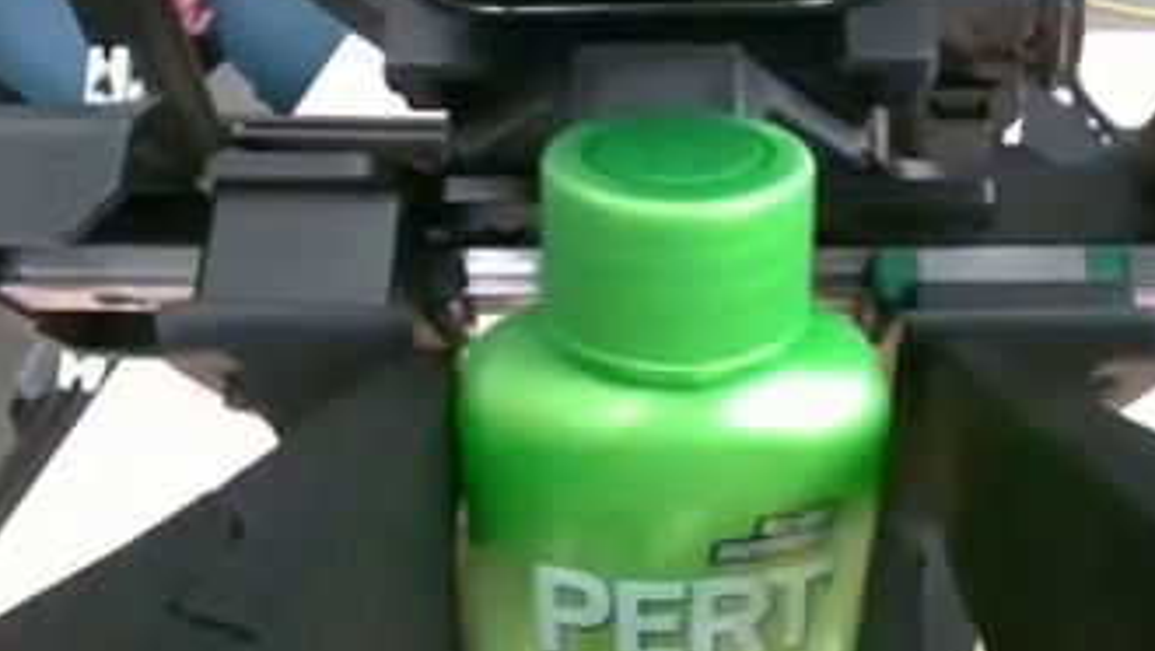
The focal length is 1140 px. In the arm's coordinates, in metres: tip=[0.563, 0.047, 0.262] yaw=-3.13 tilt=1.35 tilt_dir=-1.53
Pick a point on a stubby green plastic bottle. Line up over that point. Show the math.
Stubby green plastic bottle: pixel (673, 505)
Where the gripper would land: (712, 381)
Gap right in the picture ≈ -0.003 m
Gap up in the picture ≈ -0.024 m
Picture right, in the arm's axes = (cos(yaw), sin(yaw)) = (cos(-3.13), sin(-3.13)) = (-1.000, -0.012)
Picture up, in the arm's axes = (-sin(yaw), cos(yaw)) = (0.012, -1.000)
Move = gap right × picture right + gap up × picture up = -0.003 × (-1.000, -0.012) + (-0.024) × (0.012, -1.000) = (0.003, 0.024) m
New position = tip + move = (0.563, 0.047) + (0.003, 0.024) = (0.566, 0.071) m
Length of the move = √(0.003² + 0.024²) = 0.024 m
Lined up before moving (within 0.02 m)? 0.024 ≥ 0.02, so no
